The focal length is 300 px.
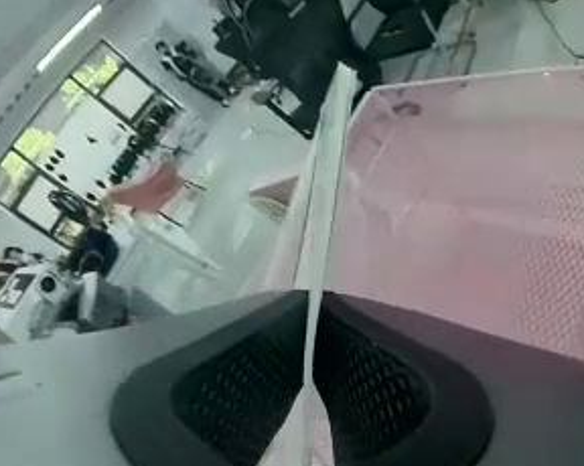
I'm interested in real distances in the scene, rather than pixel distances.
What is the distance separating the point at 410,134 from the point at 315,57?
114.0 cm

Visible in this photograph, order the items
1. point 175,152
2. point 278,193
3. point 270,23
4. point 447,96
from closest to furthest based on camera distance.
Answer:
point 447,96 → point 278,193 → point 270,23 → point 175,152

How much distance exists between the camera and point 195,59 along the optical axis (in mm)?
4943

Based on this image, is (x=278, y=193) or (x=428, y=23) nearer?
(x=278, y=193)

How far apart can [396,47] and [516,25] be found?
91.5cm

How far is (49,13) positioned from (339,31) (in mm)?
3941

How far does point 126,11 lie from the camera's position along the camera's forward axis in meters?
4.43

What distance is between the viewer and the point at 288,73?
117.4 cm

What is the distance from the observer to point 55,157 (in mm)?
4663

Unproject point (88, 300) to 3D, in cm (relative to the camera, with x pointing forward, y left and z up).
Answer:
(27.7, 19.4, -7.3)

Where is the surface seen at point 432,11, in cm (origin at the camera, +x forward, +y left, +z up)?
(122.3, -75.3, 113.9)

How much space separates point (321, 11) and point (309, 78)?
304 mm

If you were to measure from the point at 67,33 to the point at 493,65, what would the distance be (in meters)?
4.68

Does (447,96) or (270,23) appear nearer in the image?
(447,96)

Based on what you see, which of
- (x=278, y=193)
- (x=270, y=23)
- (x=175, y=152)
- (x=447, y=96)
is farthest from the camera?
(x=175, y=152)

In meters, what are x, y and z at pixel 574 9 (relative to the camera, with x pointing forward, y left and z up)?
(1.028, -1.679, 1.190)

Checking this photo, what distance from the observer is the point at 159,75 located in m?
5.00

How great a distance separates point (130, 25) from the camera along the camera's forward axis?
4.54m

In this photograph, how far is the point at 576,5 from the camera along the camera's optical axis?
1019 millimetres

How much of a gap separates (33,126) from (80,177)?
1243mm

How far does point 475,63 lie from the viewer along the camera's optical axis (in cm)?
148.6

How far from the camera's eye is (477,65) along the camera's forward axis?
57.94 inches
